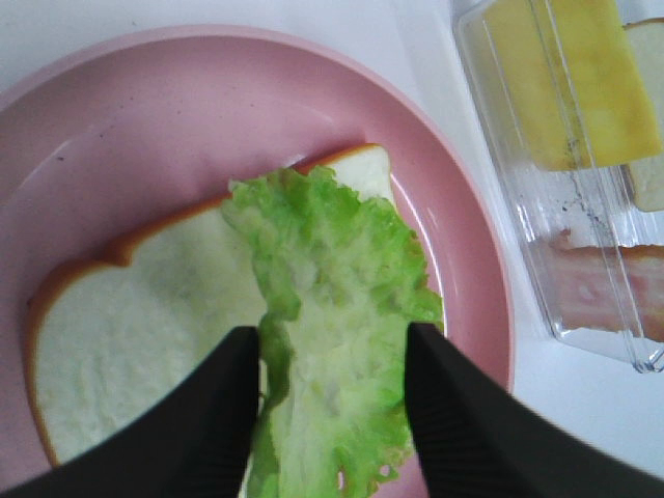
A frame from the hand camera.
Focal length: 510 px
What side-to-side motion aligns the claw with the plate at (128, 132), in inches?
Approximately 2.4in to the left.

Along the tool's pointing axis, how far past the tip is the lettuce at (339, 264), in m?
About 0.056m, forward only.

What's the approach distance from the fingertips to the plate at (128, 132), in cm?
Still 5.8cm.

